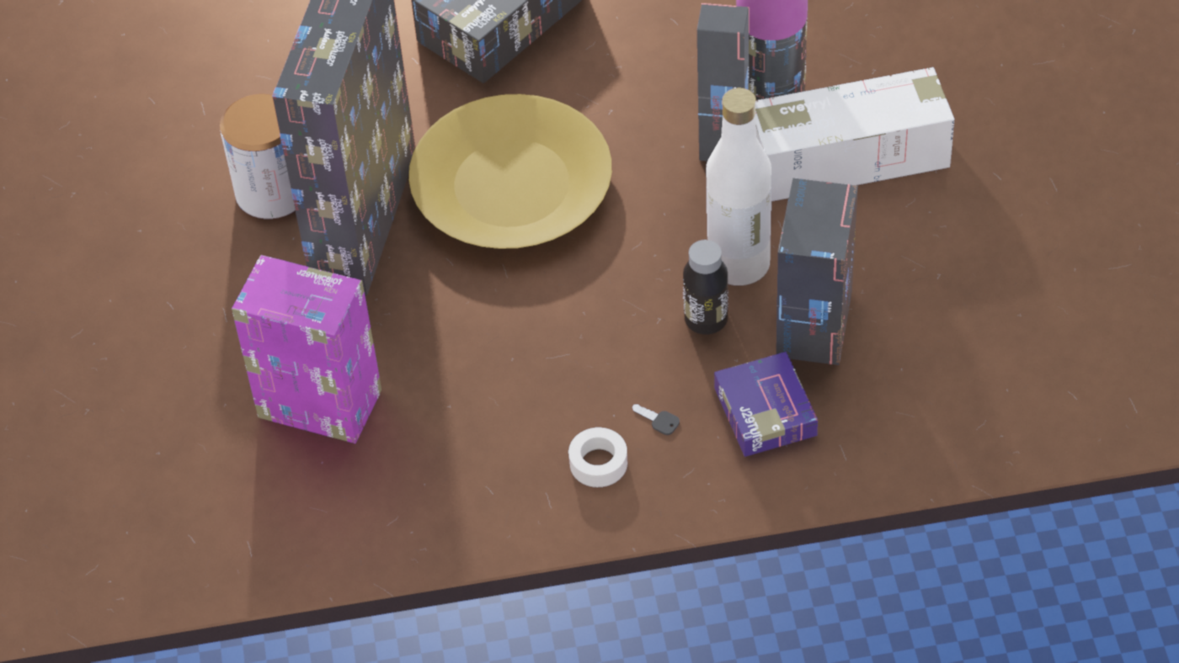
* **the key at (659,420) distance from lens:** 2.49m
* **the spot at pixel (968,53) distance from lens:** 2.76m
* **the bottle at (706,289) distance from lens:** 2.50m
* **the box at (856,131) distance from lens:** 2.61m
